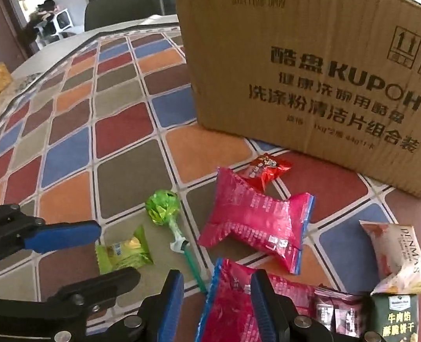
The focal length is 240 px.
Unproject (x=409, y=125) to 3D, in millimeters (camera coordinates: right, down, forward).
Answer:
(133, -38, 120)

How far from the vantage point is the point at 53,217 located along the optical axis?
0.194 m

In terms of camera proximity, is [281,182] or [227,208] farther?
[281,182]

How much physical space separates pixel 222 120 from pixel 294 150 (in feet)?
0.224

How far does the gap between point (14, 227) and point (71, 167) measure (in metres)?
0.128

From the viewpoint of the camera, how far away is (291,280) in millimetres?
138

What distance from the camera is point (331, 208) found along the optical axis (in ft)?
0.546

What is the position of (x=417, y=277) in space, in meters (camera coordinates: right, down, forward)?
(0.133, 0.061, 0.100)

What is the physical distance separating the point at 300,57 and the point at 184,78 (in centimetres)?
20.6

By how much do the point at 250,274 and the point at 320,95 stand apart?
125mm

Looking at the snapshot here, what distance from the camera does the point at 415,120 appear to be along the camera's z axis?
11.5 cm

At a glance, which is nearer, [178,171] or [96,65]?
[178,171]

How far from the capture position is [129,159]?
8.82 inches

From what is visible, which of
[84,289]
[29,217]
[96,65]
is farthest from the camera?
[96,65]

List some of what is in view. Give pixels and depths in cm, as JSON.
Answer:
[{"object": "green-and-black packet", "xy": [397, 325], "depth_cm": 9.4}, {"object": "green lollipop", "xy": [163, 208], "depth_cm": 15.9}, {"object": "larger pink bag", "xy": [253, 224], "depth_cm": 13.7}, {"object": "cardboard box", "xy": [331, 90], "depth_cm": 13.9}, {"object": "small green candy packet", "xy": [124, 251], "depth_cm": 14.9}, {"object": "pale snack bag", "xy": [397, 255], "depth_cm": 11.0}]

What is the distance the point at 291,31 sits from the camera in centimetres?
12.2

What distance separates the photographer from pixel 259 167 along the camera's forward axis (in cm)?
17.8

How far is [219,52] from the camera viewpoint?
0.157m
